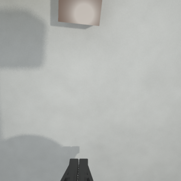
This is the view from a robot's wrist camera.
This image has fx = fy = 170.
camera-nearest of the spot at pixel (108,103) and the block at (80,11): the block at (80,11)
camera-to-spot at pixel (132,15) distance: 5.1 inches
the spot at pixel (156,99) range from camera: 6.3 inches
far object the spot at pixel (165,97) vs the spot at pixel (67,156): the spot at pixel (67,156)
